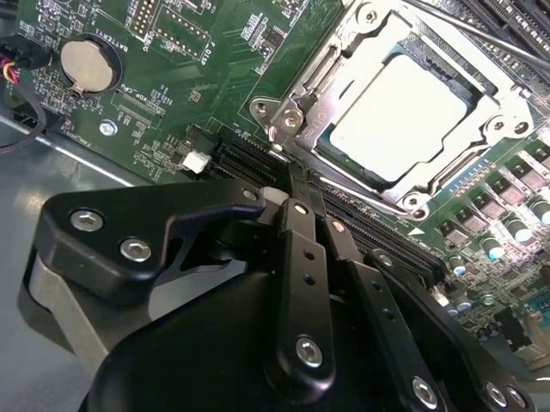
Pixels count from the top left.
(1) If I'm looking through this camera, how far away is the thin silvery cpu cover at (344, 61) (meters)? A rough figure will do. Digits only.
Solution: 0.12
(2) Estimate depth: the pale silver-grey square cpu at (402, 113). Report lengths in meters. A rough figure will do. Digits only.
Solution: 0.13
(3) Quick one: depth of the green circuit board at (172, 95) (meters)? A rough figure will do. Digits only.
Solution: 0.14
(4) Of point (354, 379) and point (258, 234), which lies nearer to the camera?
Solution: point (354, 379)
